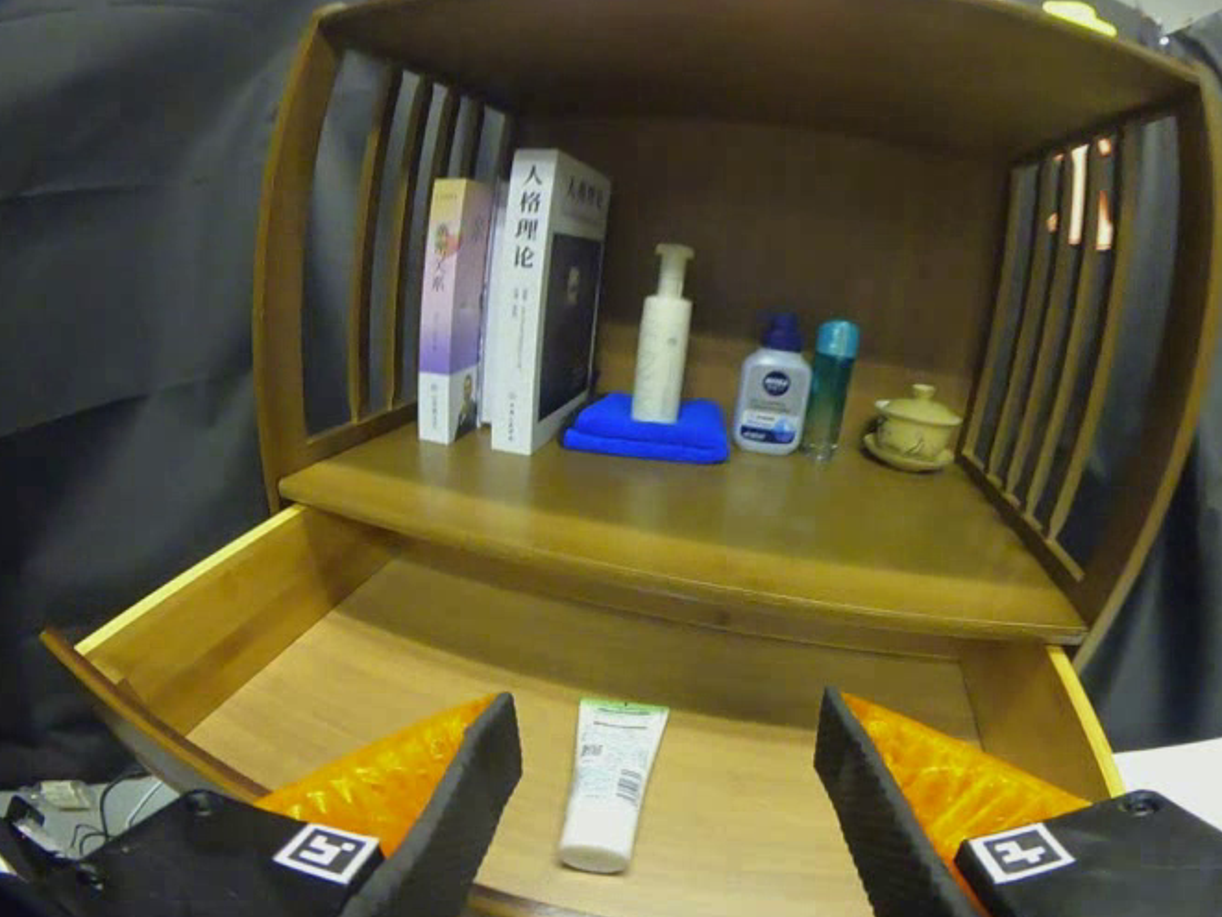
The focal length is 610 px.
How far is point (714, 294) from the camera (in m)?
0.59
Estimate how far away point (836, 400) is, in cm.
52.2
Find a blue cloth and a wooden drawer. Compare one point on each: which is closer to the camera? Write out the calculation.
Blue cloth: pixel (605, 429), depth ≈ 48.5 cm
Wooden drawer: pixel (335, 629), depth ≈ 37.4 cm
Compare the depths: 37.4 < 48.5
Closer to the camera: wooden drawer
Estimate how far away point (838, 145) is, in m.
0.52
